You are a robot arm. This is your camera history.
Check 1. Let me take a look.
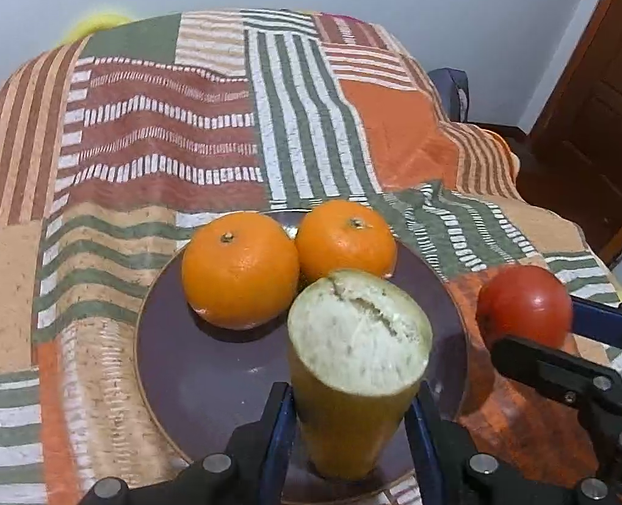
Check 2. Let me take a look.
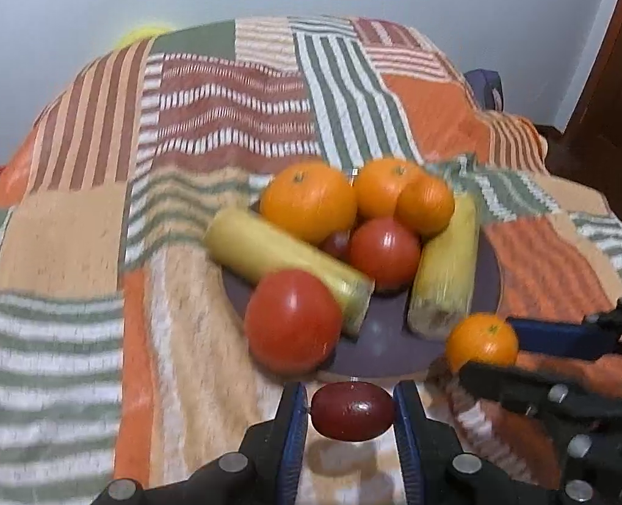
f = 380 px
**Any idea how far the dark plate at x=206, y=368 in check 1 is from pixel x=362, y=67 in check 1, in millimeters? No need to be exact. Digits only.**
422

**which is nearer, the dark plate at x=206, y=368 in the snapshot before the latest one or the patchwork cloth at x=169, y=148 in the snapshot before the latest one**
dark plate

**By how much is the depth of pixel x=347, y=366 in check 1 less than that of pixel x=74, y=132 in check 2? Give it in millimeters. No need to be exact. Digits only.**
255

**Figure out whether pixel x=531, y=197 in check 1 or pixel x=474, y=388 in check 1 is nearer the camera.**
pixel x=474, y=388 in check 1

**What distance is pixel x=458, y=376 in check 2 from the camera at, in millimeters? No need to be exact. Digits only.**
149

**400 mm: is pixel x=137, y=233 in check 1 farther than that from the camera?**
No.

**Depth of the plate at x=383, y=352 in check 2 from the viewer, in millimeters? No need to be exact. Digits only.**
208

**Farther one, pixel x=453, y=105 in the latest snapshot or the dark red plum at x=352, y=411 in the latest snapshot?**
pixel x=453, y=105 in the latest snapshot

